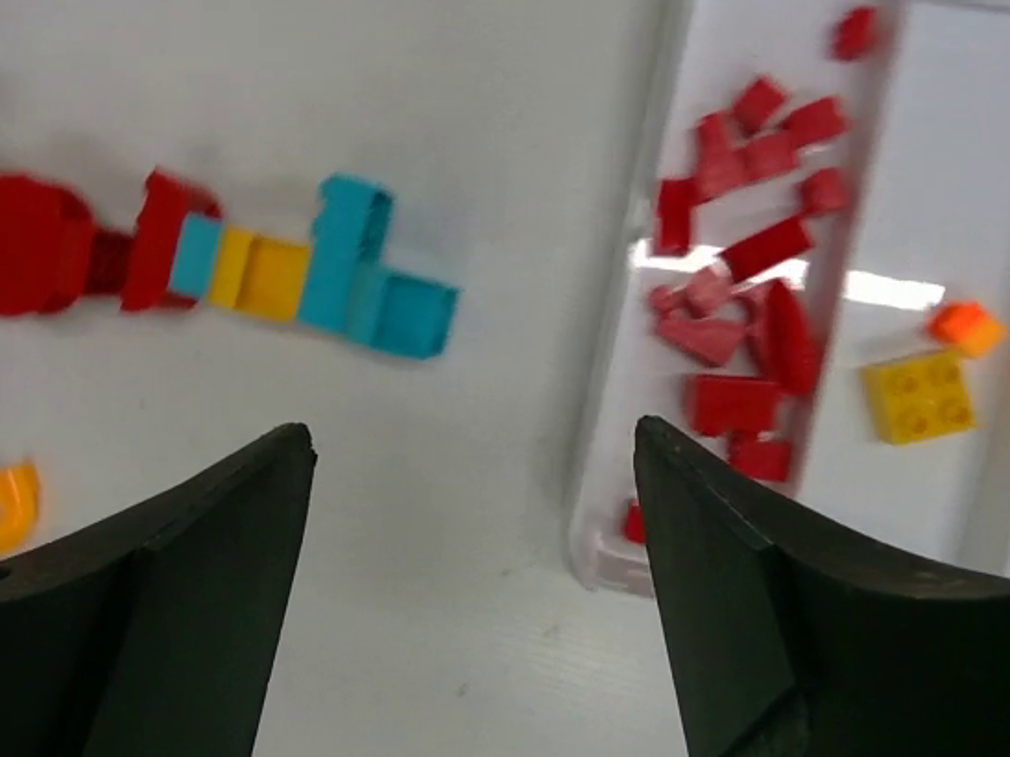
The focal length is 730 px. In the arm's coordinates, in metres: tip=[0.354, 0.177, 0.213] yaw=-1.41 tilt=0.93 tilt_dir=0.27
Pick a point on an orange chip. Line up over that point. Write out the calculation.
Orange chip: pixel (966, 327)
Going straight down, the gripper lands at: (548, 403)
Error right in the picture ≈ 0.168 m
Error up in the picture ≈ 0.029 m
Picture right, in the arm's axes = (cos(yaw), sin(yaw)) = (cos(-1.41), sin(-1.41)) = (0.160, -0.987)
Picture up, in the arm's axes = (-sin(yaw), cos(yaw)) = (0.987, 0.160)
Move = error right × picture right + error up × picture up = 0.168 × (0.160, -0.987) + 0.029 × (0.987, 0.160) = (0.056, -0.161) m
New position = tip + move = (0.354, 0.177) + (0.056, -0.161) = (0.410, 0.016) m
Length of the move = √(0.056² + (-0.161)²) = 0.170 m
Lined up already (within 0.02 m)? 0.170 ≥ 0.02, so no
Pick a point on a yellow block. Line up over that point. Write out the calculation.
Yellow block: pixel (918, 397)
Going straight down, the gripper lands at: (548, 403)
Error right in the picture ≈ 0.147 m
Error up in the picture ≈ 0.001 m
Picture right, in the arm's axes = (cos(yaw), sin(yaw)) = (cos(-1.41), sin(-1.41)) = (0.160, -0.987)
Picture up, in the arm's axes = (-sin(yaw), cos(yaw)) = (0.987, 0.160)
Move = error right × picture right + error up × picture up = 0.147 × (0.160, -0.987) + 0.001 × (0.987, 0.160) = (0.025, -0.145) m
New position = tip + move = (0.354, 0.177) + (0.025, -0.145) = (0.379, 0.032) m
Length of the move = √(0.025² + (-0.145)²) = 0.147 m
Lined up already (within 0.02 m)? 0.147 ≥ 0.02, so no
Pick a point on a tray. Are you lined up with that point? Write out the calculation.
Tray: pixel (994, 135)
Going straight down, the gripper lands at: (548, 403)
Error right in the picture ≈ 0.187 m
Error up in the picture ≈ 0.108 m
Picture right, in the arm's axes = (cos(yaw), sin(yaw)) = (cos(-1.41), sin(-1.41)) = (0.160, -0.987)
Picture up, in the arm's axes = (-sin(yaw), cos(yaw)) = (0.987, 0.160)
Move = error right × picture right + error up × picture up = 0.187 × (0.160, -0.987) + 0.108 × (0.987, 0.160) = (0.137, -0.167) m
New position = tip + move = (0.354, 0.177) + (0.137, -0.167) = (0.491, 0.010) m
Length of the move = √(0.137² + (-0.167)²) = 0.216 m
Lined up (within 0.02 m)? 0.216 ≥ 0.02, so no
